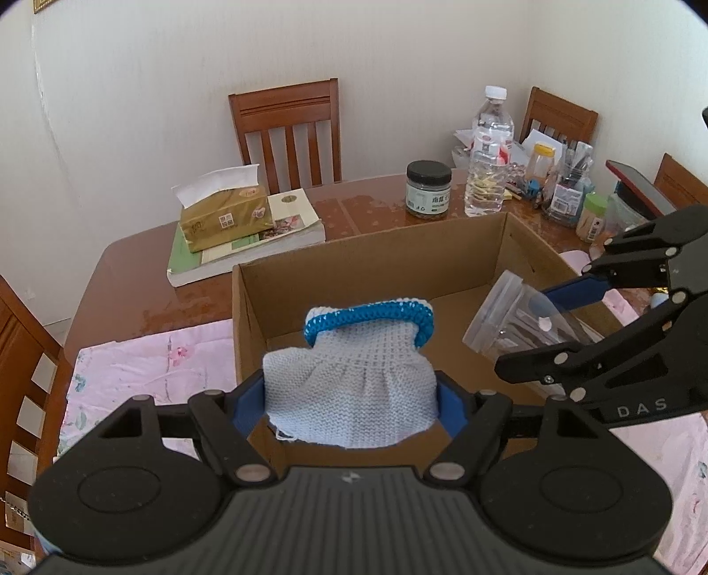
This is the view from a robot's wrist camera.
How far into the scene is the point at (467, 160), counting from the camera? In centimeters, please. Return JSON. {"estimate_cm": 114.8}
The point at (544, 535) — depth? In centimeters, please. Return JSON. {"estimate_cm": 3.7}
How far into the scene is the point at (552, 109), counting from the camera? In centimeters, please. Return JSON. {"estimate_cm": 101.9}
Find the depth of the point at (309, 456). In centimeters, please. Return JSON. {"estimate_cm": 25.5}
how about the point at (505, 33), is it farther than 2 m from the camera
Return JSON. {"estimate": false}
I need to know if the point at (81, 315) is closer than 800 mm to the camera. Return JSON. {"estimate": true}
